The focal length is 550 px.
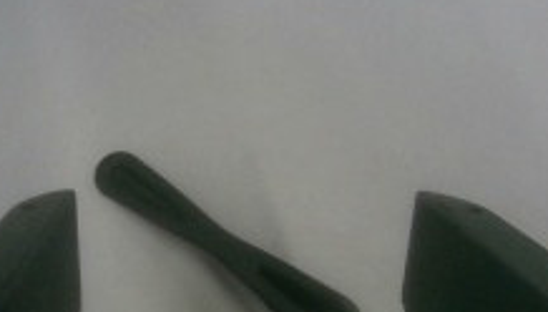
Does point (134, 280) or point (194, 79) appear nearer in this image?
point (134, 280)

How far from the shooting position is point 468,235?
0.087m

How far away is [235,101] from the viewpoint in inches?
6.28

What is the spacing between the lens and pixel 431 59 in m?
0.177

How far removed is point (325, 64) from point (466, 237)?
0.092 meters

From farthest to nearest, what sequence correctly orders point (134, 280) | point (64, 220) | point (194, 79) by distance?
point (194, 79)
point (134, 280)
point (64, 220)

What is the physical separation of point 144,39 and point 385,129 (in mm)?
76

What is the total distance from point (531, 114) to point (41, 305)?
0.153 meters

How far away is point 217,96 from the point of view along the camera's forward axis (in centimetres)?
15.9

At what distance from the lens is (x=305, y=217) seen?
0.494ft

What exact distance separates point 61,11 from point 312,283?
4.26 inches

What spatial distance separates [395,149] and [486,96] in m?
0.035

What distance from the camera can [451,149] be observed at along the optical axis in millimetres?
166

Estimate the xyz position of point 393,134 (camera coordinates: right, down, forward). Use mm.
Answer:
(34, -6, 165)

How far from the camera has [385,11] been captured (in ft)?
0.592

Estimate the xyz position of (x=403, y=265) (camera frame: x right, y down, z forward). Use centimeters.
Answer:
(3.4, 2.9, 15.1)

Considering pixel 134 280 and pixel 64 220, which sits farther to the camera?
pixel 134 280

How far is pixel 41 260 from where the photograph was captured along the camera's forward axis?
0.245ft

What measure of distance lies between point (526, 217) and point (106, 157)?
0.118 metres

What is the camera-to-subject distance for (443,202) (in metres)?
0.099

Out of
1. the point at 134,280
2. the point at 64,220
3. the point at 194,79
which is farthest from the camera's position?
the point at 194,79

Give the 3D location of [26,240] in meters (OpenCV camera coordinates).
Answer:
(-0.036, 0.012, 0.075)
